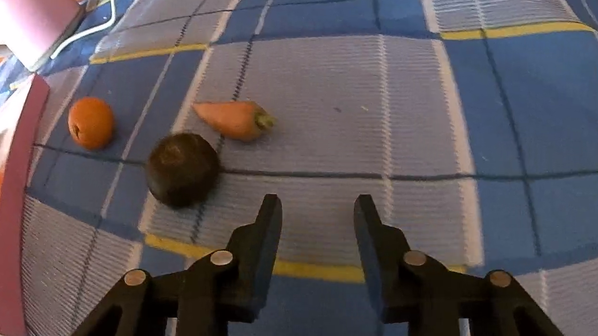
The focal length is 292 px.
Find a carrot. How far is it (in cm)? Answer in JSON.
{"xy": [236, 119], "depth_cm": 15.4}
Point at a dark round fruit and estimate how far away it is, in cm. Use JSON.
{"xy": [184, 171], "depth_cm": 13.5}
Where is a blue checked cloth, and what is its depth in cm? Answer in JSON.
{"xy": [465, 102], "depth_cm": 15.5}
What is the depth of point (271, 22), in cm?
22.5
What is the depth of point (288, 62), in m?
0.195
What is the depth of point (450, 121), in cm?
15.0
